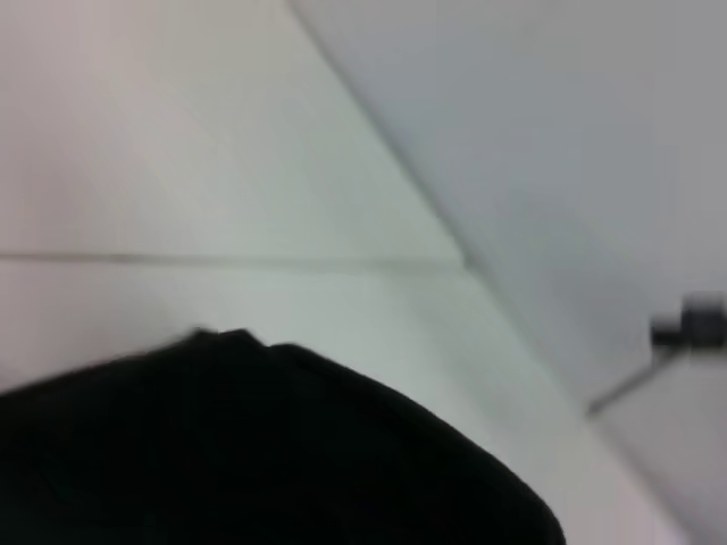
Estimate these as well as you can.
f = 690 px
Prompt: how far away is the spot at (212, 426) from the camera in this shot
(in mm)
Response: It's 349 mm away.

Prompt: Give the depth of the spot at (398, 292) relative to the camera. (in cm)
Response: It's roughly 63.4 cm from the lens.

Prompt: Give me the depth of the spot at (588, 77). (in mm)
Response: Looks like 716 mm.

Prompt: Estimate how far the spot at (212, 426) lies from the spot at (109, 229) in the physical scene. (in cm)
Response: Looks like 13.7 cm.

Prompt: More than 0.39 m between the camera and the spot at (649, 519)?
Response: yes

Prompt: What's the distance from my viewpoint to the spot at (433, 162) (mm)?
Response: Somewhere near 818 mm.

